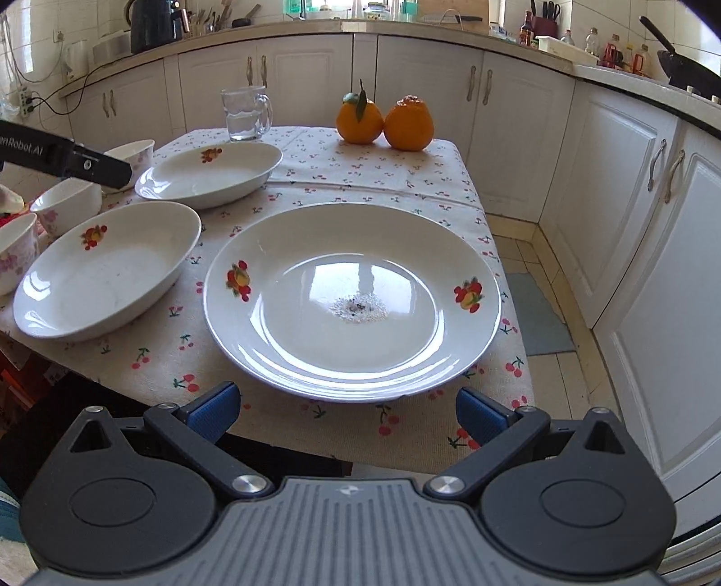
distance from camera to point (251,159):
15.5 inches.
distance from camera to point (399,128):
18.1 inches.
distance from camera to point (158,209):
10.6 inches.
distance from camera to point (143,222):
10.6 inches.
